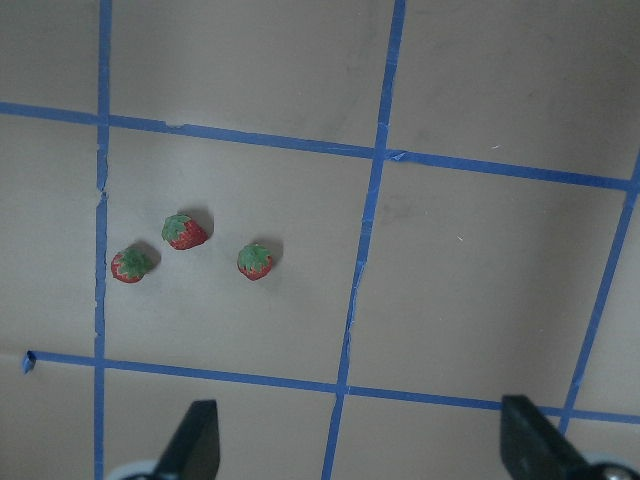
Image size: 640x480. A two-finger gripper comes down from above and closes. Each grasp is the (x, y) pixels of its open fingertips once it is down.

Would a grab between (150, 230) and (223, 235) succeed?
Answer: Yes

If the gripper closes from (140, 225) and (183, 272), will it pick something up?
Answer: No

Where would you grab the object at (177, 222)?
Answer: [[165, 204], [208, 254]]

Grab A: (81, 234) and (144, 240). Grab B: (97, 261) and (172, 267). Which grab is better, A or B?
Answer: B

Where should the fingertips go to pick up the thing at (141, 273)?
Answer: [[115, 240], [153, 283]]

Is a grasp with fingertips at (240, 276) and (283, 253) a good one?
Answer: Yes

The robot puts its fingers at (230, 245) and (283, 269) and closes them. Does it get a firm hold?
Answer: Yes

